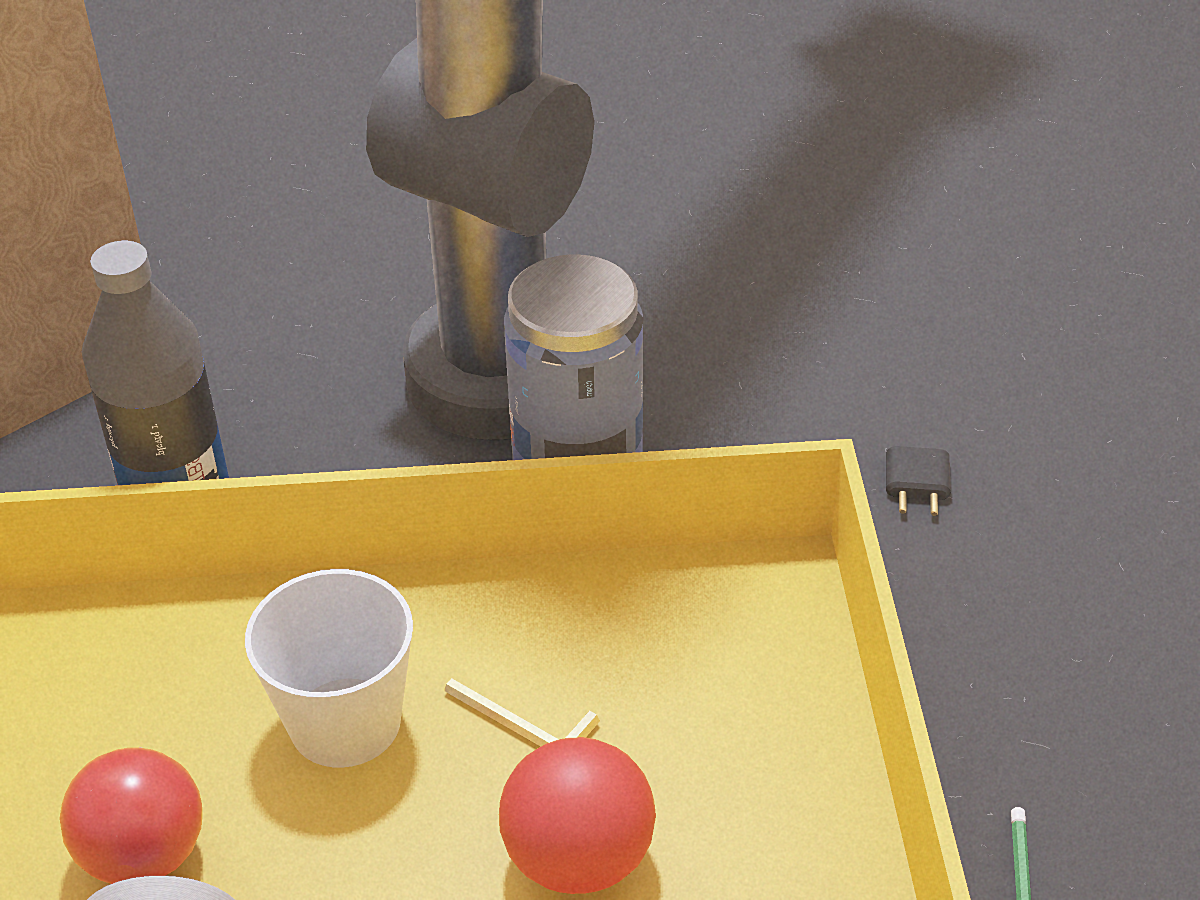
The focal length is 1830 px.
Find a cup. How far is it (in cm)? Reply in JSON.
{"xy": [330, 654], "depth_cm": 101.0}
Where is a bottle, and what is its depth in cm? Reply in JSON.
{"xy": [148, 377], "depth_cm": 100.4}
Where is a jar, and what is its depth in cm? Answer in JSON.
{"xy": [574, 359], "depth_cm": 102.9}
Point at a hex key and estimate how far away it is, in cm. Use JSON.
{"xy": [514, 719], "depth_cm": 99.4}
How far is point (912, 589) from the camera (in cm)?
107.3
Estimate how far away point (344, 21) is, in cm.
154.3
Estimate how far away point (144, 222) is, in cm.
134.2
